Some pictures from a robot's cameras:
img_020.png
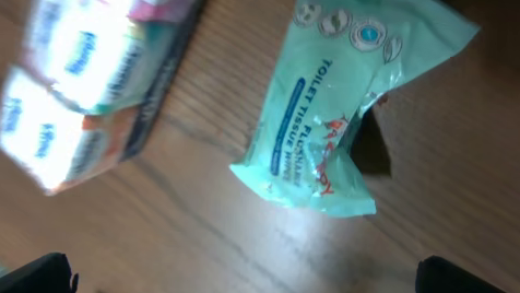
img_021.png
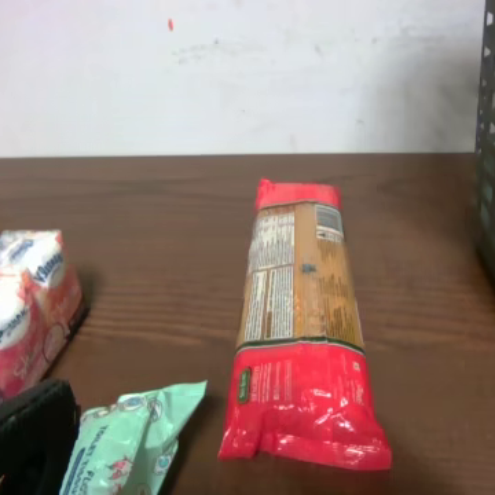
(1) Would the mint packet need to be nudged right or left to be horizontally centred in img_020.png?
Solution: left
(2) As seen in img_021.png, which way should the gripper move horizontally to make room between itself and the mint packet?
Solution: right
